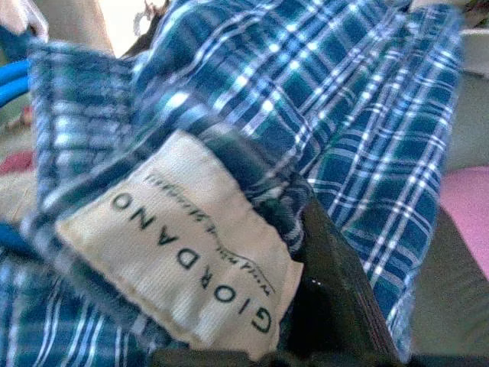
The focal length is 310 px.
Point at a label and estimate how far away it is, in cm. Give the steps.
Position in the image: (180, 241)
Edges: (139, 306), (256, 212)
Size in pixels = √((256 − 139)² + (306 − 212)²) = 150 px
Real size ≈ 2.9 cm
Depth = focal length × real size / size in pixels = 310 × 2.9 / 150 = 6.0 cm
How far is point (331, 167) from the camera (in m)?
0.106
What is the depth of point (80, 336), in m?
0.072
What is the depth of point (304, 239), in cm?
6.8
